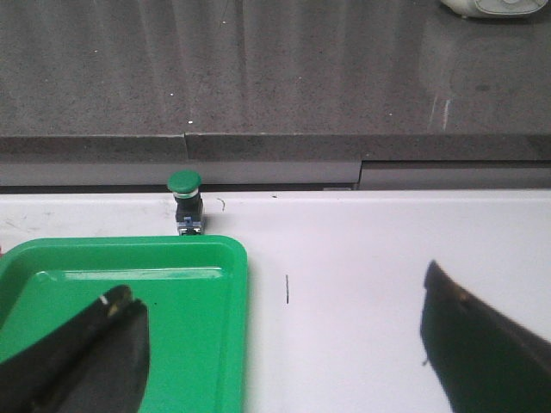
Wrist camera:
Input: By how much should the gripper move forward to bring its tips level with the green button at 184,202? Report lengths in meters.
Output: 0.353 m
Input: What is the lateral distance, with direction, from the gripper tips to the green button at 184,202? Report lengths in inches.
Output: left: 4.2 in
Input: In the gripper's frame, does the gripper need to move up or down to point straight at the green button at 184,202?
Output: down
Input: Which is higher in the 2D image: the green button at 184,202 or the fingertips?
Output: the green button at 184,202
